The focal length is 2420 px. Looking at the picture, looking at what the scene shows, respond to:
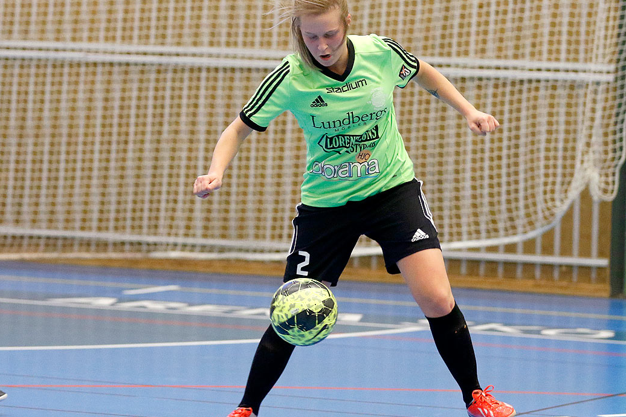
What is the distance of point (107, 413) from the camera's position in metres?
9.78

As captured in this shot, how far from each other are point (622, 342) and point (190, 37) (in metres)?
8.45

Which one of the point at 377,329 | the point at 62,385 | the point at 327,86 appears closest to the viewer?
the point at 327,86

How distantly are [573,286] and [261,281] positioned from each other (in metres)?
2.77

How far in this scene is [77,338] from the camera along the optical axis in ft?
47.7

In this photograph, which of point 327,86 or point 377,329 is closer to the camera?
point 327,86

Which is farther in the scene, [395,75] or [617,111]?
[617,111]

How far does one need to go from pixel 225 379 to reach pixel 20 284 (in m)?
8.46

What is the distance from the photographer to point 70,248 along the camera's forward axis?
23.7 metres

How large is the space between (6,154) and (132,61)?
1.72 m

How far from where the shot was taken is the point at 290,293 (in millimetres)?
8517

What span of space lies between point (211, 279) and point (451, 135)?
8.24 feet

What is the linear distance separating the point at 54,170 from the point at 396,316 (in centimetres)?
697

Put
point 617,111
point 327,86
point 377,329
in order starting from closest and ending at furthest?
point 327,86 < point 377,329 < point 617,111

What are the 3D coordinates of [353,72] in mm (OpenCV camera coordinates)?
(146, -492, 8782)

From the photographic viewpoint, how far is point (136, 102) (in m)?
23.3

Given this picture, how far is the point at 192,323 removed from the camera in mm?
16196

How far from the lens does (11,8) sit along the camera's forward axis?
23835 mm

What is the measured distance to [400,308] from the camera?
18471 mm

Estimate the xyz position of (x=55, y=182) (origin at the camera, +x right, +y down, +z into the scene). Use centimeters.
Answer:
(-252, -26, 2366)

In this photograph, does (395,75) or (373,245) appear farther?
(373,245)

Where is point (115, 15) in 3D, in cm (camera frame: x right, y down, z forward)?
(-190, -186, 2331)

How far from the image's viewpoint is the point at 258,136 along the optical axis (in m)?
22.8
